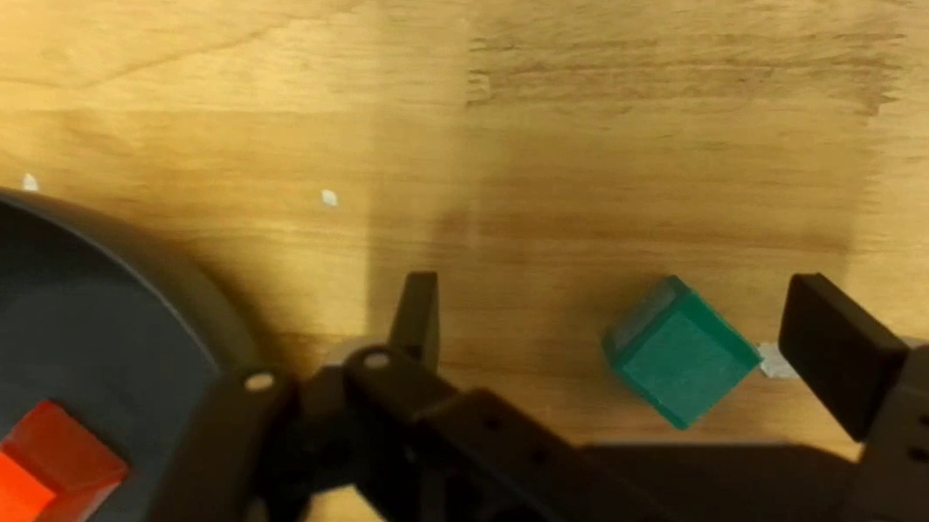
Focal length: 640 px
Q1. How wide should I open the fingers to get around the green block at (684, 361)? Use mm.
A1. About 38 millimeters

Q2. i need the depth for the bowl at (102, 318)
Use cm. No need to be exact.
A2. About 23 centimeters

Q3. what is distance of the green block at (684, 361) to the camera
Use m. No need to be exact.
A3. About 0.19 meters

